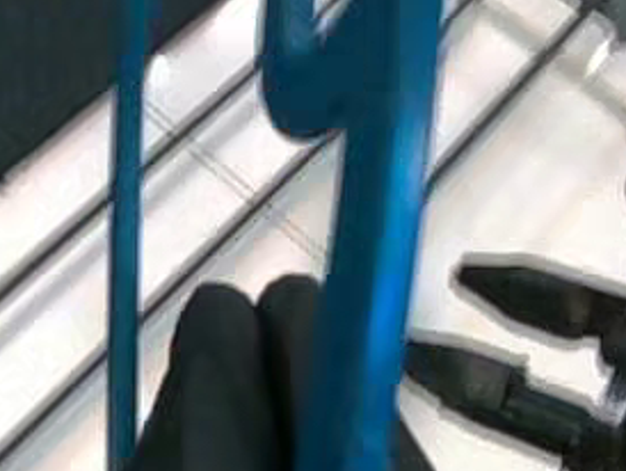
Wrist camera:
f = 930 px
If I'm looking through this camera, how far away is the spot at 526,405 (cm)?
35.8 cm.

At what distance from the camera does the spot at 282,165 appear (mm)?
993 mm.

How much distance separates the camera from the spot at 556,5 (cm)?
116.6 cm.

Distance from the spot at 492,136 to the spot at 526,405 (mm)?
749 mm.

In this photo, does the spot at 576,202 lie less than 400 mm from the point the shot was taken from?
No.

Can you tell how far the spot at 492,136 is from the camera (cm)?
107.5 cm.

